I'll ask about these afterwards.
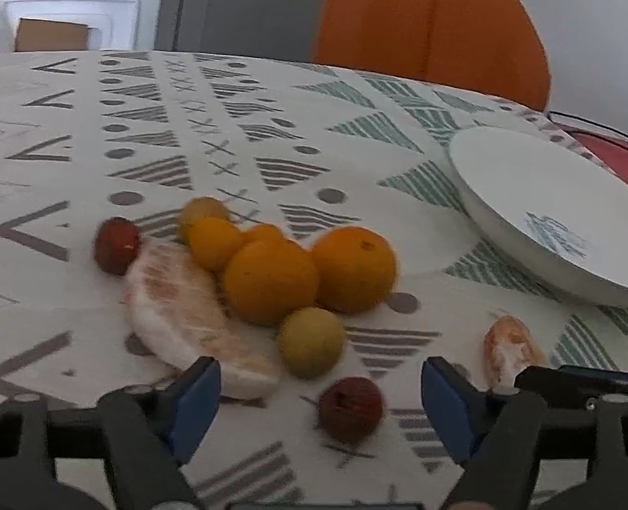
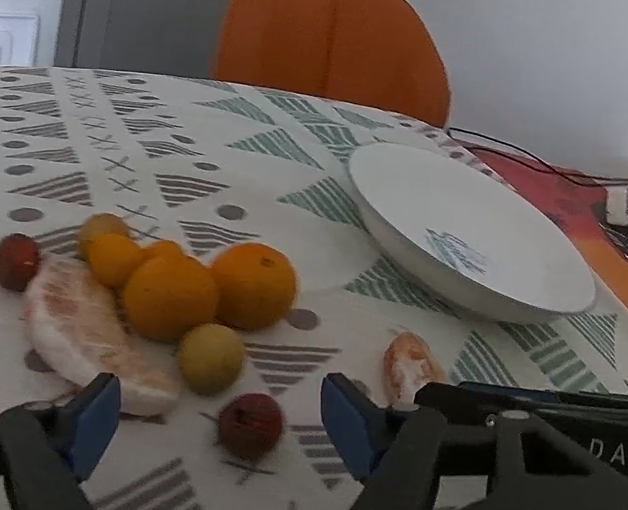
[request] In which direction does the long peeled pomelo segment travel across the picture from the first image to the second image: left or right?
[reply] Left
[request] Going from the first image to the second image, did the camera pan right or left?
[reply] Right
